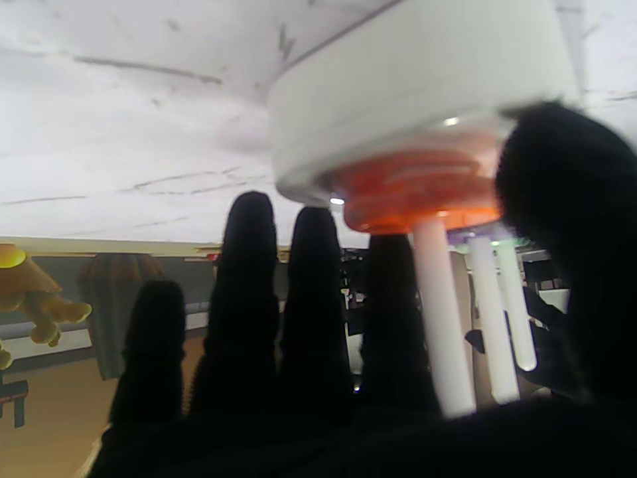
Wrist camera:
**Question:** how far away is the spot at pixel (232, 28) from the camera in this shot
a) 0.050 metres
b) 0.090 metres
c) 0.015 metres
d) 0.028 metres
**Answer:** b

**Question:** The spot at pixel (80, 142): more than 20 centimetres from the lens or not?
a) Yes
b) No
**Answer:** b

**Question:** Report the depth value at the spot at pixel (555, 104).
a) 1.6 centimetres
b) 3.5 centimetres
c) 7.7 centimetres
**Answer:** c

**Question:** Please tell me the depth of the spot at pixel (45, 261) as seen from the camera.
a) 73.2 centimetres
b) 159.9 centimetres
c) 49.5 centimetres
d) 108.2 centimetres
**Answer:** c

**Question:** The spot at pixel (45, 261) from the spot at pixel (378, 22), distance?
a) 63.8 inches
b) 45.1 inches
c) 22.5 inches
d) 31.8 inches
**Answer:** c

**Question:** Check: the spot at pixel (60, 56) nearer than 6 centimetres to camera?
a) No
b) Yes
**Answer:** a

